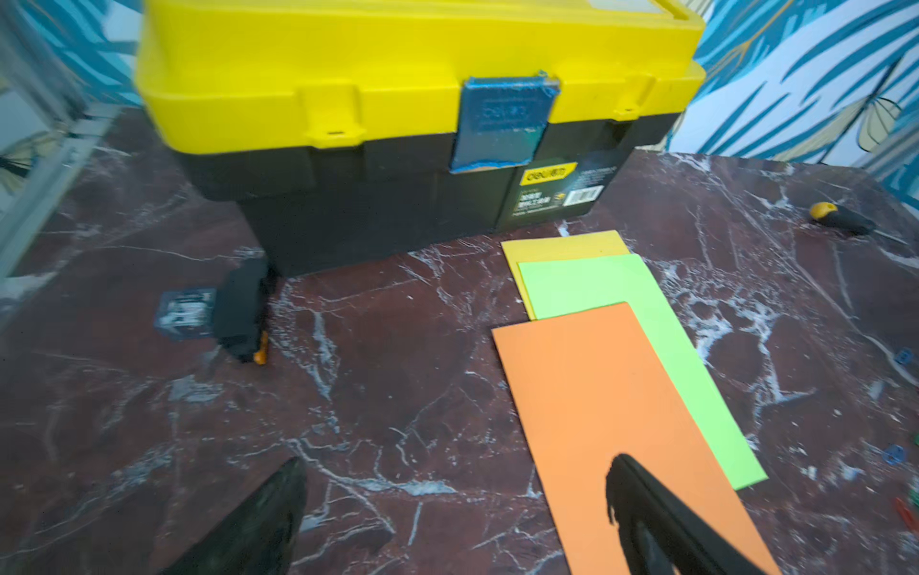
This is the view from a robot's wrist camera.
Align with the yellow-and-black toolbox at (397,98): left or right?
left
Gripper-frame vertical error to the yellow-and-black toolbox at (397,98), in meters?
up by 0.094 meters
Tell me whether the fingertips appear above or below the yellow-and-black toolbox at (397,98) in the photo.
below
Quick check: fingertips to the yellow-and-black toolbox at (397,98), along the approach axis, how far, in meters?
about 0.125 meters
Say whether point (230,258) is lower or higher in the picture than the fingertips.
higher
